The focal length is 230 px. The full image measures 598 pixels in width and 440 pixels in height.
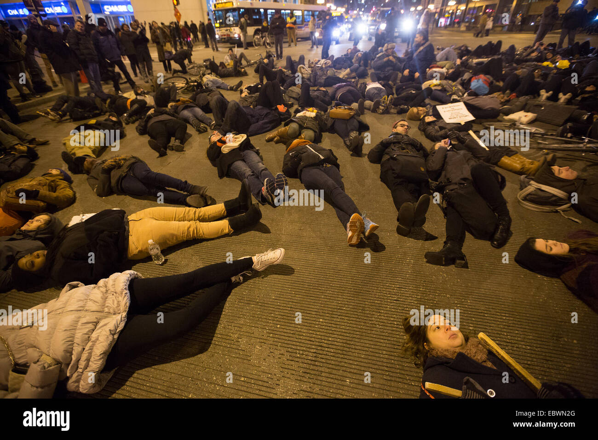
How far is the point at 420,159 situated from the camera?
302 cm

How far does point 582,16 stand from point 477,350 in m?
13.4

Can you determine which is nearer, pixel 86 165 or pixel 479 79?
pixel 86 165

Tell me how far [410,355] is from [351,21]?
37.1 metres

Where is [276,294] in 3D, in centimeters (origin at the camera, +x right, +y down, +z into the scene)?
(-20, 68, 211)

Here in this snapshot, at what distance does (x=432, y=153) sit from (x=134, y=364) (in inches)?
157

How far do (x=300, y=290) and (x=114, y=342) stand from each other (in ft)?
4.51

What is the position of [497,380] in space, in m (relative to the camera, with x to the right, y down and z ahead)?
(1.18, 0.95, 1.39)

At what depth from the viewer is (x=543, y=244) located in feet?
6.66

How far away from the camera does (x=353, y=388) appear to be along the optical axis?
5.18ft

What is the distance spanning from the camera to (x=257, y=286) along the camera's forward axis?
86.0 inches

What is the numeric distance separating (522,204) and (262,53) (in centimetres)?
1504

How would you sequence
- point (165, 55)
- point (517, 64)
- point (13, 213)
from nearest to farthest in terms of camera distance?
point (13, 213), point (517, 64), point (165, 55)

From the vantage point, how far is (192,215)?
103 inches

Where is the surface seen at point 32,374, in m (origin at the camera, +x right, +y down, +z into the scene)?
(-1.50, 0.87, 1.31)

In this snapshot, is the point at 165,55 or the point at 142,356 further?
the point at 165,55

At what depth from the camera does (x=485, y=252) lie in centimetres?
237

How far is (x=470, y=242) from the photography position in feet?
8.14

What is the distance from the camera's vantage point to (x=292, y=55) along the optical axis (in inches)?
485

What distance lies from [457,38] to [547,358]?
22117 mm

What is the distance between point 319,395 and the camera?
61.0 inches

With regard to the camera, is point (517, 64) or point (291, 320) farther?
point (517, 64)

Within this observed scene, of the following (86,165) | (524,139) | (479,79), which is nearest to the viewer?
(86,165)
